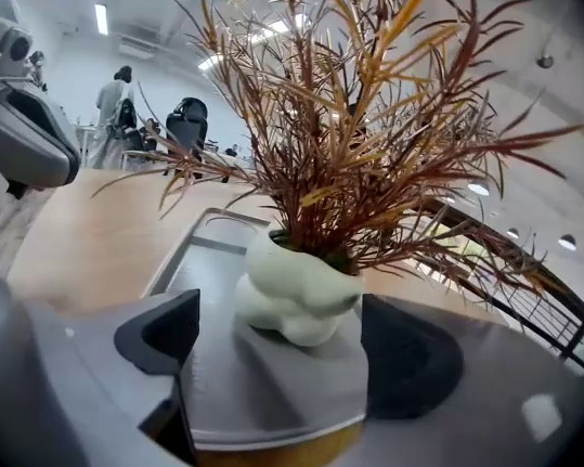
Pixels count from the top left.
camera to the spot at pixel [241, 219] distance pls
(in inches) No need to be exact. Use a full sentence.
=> In this image, the depth of the spot at pixel [241, 219] is roughly 12 inches.
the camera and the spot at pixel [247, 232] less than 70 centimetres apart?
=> yes
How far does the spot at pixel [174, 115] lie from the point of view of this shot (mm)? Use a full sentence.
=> Measured from the camera, the spot at pixel [174, 115] is 818 millimetres away.
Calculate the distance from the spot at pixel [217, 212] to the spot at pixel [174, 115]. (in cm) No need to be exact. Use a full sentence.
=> The real-world distance between the spot at pixel [217, 212] and the spot at pixel [174, 115] is approximately 116 centimetres.
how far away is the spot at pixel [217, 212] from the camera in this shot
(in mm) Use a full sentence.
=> The z-distance from the camera to the spot at pixel [217, 212] is 302 millimetres.
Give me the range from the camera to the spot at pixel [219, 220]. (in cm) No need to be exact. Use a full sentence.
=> Along the camera's viewing axis, the spot at pixel [219, 220] is 29 centimetres out.
